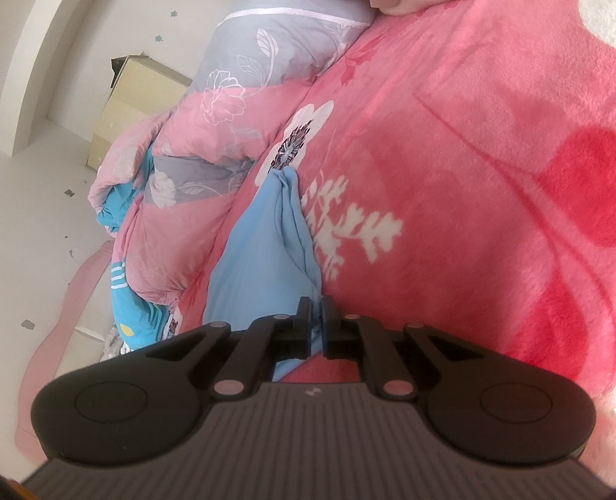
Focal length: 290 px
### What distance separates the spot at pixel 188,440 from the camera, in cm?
The depth is 3.8 centimetres.

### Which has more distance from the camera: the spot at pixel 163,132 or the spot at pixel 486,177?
The spot at pixel 163,132 is farther.

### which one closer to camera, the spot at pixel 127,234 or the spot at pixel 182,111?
That would be the spot at pixel 182,111.

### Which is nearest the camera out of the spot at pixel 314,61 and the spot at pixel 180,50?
It looks like the spot at pixel 314,61 is nearer.

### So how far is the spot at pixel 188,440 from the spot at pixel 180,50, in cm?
It comes to 286.1 centimetres.

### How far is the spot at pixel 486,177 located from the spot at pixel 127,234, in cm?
I get 84.3 centimetres.

